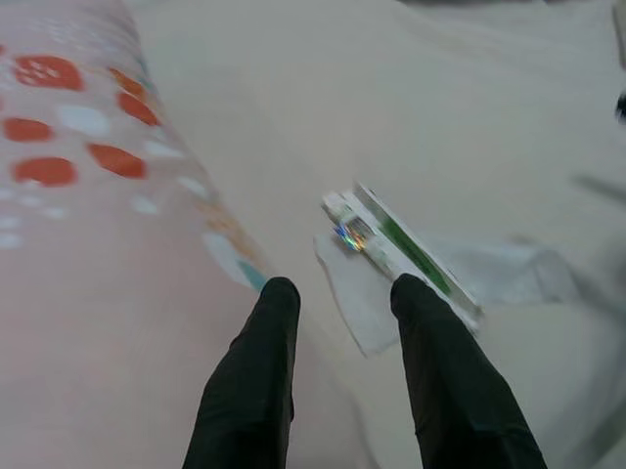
The extra depth of the spot at pixel 334,233 over the spot at pixel 397,306 is 0.20 metres.
The spot at pixel 97,101 is at a depth of 0.24 metres.
The distance from the spot at pixel 334,233 to the spot at pixel 79,155 is 0.17 metres.
